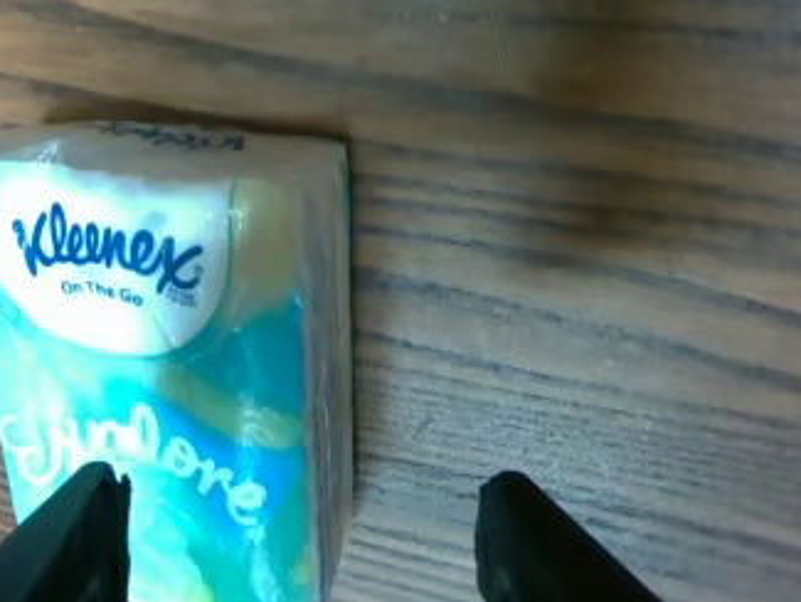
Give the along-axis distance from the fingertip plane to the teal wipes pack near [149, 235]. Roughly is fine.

Close to 0.02 m.

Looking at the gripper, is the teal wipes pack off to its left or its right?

I'd say left.

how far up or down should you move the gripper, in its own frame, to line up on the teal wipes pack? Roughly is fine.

A correction of 0.03 m up.

